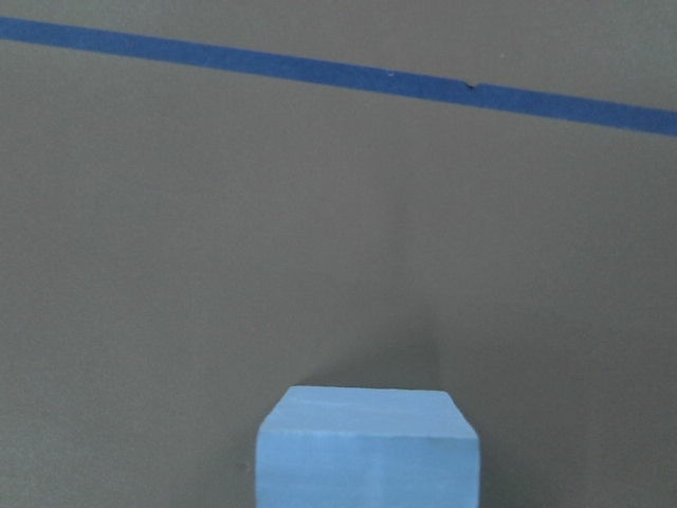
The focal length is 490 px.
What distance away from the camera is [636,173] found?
19.0 centimetres

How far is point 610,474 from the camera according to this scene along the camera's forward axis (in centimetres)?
18.3

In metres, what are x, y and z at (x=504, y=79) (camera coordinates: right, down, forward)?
(0.066, -0.070, 0.196)

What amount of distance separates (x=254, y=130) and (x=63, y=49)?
9.2 centimetres

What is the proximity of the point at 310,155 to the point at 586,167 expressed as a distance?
0.109m

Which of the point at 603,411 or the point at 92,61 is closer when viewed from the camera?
the point at 603,411

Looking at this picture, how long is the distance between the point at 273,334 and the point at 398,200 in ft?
0.239

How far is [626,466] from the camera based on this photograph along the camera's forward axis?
182 mm

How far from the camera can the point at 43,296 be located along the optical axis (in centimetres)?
20.3

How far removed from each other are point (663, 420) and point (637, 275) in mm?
55

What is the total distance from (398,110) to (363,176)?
0.030 metres

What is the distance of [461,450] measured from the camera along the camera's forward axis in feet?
0.400

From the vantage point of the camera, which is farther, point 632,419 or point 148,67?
point 148,67

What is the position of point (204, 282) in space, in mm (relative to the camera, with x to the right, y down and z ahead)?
(-54, 10, 198)

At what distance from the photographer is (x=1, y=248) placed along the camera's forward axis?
205 millimetres

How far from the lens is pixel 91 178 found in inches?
8.07

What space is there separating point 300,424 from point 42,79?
186 mm

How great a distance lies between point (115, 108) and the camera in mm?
206

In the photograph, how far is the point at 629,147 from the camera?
0.626 feet

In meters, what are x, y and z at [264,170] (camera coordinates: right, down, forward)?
(-0.030, -0.035, 0.200)
